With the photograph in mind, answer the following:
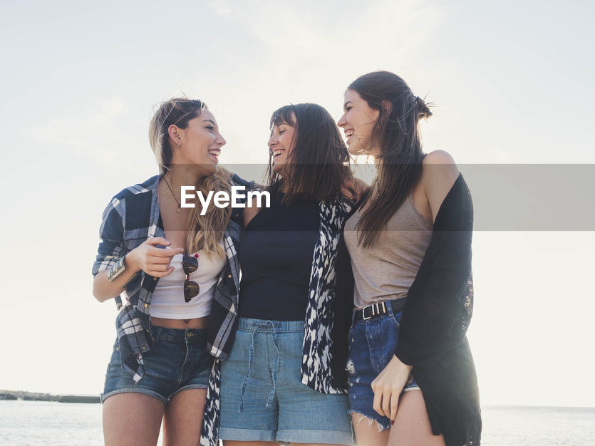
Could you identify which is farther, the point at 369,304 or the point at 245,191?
the point at 245,191

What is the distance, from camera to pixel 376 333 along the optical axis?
299 cm

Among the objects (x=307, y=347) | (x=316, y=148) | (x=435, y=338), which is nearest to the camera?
(x=435, y=338)

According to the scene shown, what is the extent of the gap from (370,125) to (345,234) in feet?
2.13

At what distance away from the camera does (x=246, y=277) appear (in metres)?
3.69

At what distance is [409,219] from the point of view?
9.94ft

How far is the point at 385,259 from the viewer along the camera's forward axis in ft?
10.1

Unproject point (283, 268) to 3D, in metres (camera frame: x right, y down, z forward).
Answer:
(-0.08, 0.28, 3.58)

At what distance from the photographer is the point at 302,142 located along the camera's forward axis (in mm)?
3867

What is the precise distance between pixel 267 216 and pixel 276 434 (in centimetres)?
133

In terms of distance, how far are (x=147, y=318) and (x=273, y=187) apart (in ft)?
3.85

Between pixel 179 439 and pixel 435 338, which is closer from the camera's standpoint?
pixel 435 338

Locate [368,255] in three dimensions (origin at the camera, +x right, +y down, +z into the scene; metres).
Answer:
(0.38, 0.17, 3.14)

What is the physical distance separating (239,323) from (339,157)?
127 cm

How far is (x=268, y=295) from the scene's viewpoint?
353 cm

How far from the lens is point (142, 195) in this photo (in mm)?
3989

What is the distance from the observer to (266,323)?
345 centimetres

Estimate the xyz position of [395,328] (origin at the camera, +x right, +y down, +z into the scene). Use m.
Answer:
(0.48, 0.51, 2.92)

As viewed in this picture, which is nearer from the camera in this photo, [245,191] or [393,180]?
[393,180]

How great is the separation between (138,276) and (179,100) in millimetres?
1364

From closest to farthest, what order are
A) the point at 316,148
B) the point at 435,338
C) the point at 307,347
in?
the point at 435,338, the point at 307,347, the point at 316,148

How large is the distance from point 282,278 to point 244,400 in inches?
28.4

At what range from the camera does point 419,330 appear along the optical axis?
2698 mm
